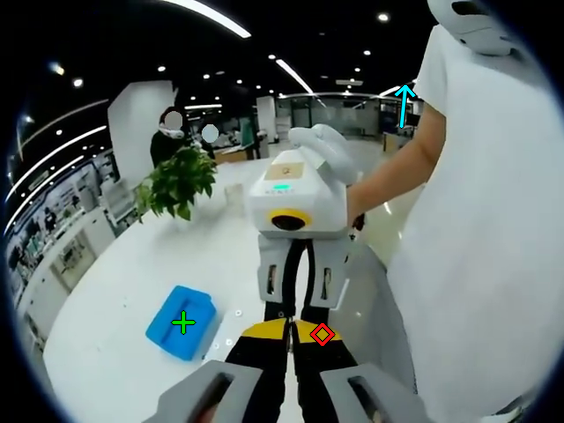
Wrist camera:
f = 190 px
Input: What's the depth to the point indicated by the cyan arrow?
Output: 3.86 m.
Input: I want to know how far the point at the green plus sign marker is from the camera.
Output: 0.35 m.
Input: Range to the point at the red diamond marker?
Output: 0.08 m.
